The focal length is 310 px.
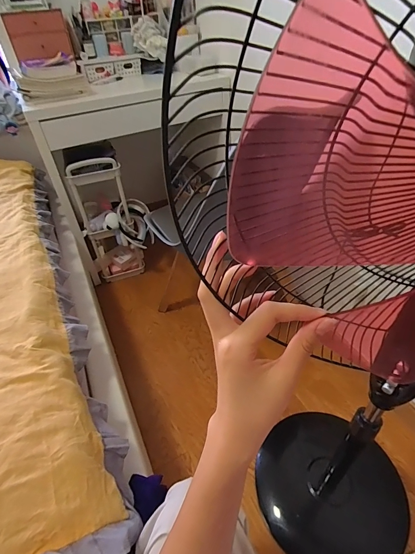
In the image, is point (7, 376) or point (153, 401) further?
point (153, 401)

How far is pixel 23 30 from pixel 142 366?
1208 millimetres

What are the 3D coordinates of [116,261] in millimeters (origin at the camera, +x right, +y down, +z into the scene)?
(-412, -70, 1396)

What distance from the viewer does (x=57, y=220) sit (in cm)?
129.8

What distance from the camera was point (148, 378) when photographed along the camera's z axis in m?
1.061

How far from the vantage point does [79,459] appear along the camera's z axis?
44.3 centimetres

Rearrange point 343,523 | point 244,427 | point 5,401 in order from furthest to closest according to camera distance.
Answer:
1. point 343,523
2. point 5,401
3. point 244,427

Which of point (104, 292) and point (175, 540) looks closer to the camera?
point (175, 540)

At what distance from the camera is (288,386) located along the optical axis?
0.220 m

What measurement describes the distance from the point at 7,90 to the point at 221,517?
153.1 centimetres

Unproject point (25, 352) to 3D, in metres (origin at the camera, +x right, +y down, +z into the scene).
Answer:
(-0.326, 0.135, 0.555)

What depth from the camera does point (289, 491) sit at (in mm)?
1088

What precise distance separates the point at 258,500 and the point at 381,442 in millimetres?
374

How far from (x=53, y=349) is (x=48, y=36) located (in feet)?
3.697

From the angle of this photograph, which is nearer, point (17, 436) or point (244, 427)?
point (244, 427)

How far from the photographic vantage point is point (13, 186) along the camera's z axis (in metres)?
1.084

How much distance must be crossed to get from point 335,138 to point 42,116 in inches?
41.74

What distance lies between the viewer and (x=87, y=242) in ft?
4.153

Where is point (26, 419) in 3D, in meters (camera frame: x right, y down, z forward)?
(-0.272, 0.214, 0.464)

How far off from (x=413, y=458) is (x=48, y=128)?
55.56 inches

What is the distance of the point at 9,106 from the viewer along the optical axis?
1218mm

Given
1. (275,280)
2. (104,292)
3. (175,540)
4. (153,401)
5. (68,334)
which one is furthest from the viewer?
(104,292)

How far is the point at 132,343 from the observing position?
1.182 metres
